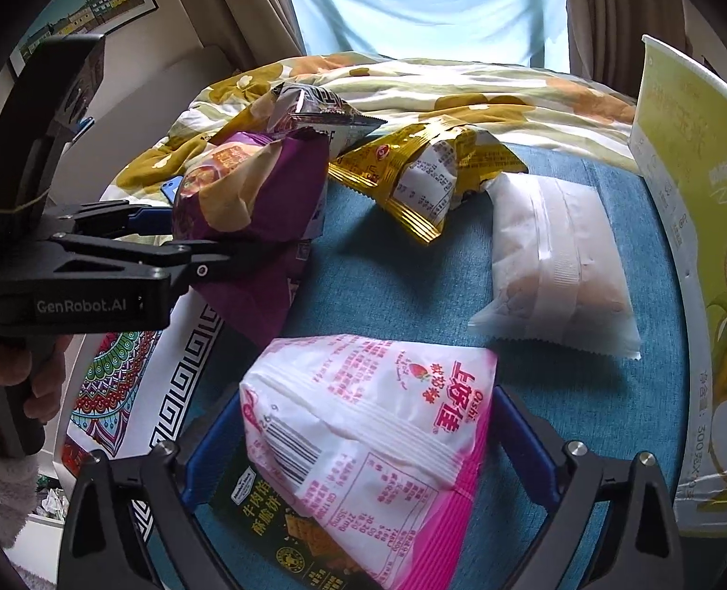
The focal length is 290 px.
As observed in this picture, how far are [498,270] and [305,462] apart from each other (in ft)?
0.334

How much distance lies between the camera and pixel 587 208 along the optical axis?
103 mm

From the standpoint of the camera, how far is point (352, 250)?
0.166 metres

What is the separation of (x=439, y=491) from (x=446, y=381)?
0.036m

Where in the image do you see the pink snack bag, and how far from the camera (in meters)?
[368,423], 0.079 meters

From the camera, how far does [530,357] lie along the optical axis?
11.0 centimetres

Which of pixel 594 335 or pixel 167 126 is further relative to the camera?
pixel 167 126

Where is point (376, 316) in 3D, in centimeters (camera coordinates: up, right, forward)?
(-1.0, 0.6, 14.0)

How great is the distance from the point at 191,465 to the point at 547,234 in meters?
0.147

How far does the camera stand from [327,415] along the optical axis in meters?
0.081

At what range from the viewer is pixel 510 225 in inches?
4.50

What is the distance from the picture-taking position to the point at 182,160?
68.3 centimetres

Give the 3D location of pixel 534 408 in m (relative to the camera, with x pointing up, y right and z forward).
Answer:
(-0.046, 0.070, 0.099)

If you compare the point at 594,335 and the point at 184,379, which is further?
the point at 184,379

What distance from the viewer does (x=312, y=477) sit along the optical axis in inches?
2.85

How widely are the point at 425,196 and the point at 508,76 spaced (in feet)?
2.719

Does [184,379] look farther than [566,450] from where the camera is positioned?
Yes

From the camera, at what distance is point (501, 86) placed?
0.562 metres
